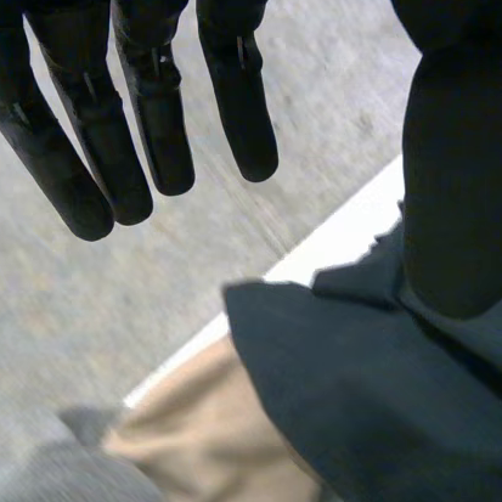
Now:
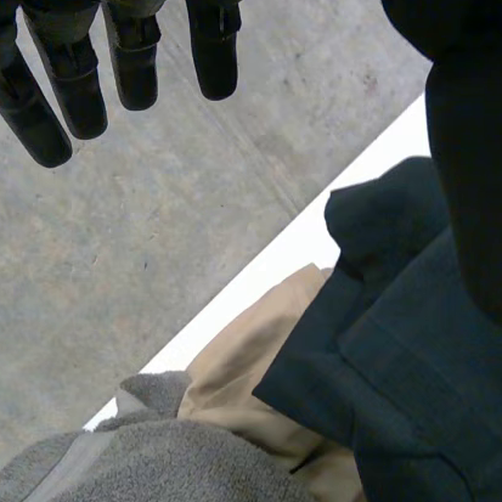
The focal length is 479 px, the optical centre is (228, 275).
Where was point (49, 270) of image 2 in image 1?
[29, 301]
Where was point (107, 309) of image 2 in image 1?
[86, 343]
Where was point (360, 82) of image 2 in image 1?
[354, 126]
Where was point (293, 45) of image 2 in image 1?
[283, 90]
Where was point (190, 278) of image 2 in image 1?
[172, 317]
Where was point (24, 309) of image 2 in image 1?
[3, 338]
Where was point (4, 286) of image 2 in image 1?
out of view
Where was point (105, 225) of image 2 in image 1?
[87, 260]
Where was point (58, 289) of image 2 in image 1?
[38, 321]
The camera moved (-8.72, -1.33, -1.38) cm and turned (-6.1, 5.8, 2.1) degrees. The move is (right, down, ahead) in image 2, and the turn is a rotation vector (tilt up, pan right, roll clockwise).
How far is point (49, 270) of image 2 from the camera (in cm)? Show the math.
Match in image 1: (29, 301)
Lens distortion: small
Corrected for the turn = (29, 301) rotated by (6.1, -5.8, -2.1) degrees = (-30, 258)
Parallax in x = -30 - 49 = -79 px
Pixels from centre = -30 - 228 = -258 px
Depth = (focal length * move right - pixels from centre * move ahead) / parallax = (479 * (-8.72) - (-258) * (-1.38)) / (-79) = (-4176.88 - 356.04) / (-79) = -4532.92 / (-79) = 57.4 cm
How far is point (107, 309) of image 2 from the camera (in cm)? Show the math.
Match in image 1: (86, 343)
Lens distortion: small
Corrected for the turn = (86, 343) rotated by (6.1, -5.8, -2.1) degrees = (35, 299)
Parallax in x = 35 - 107 = -72 px
Pixels from centre = 35 - 228 = -193 px
Depth = (focal length * move right - pixels from centre * move ahead) / parallax = (479 * (-8.72) - (-193) * (-1.38)) / (-72) = (-4176.88 - 266.34) / (-72) = -4443.22 / (-72) = 61.7 cm
